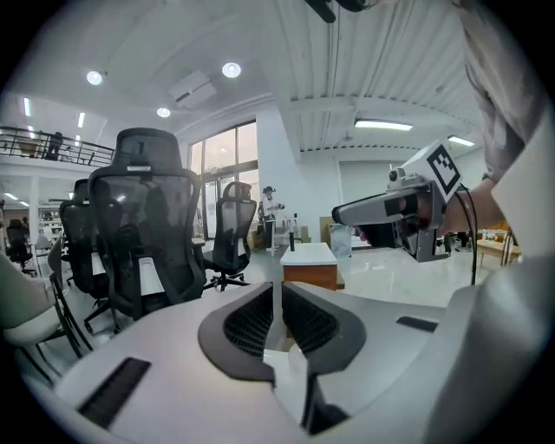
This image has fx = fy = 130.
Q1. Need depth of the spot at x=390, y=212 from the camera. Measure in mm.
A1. 122mm or so.

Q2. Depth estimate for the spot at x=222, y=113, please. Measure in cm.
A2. Roughly 342.7cm from the viewpoint.

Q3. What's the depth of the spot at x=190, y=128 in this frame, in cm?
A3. Close to 376.9cm.

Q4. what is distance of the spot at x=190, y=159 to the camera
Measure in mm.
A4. Estimated at 4585mm.

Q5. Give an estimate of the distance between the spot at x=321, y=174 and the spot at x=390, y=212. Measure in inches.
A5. Roughly 145.9in.

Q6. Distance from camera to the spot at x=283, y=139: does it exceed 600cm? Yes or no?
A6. No.

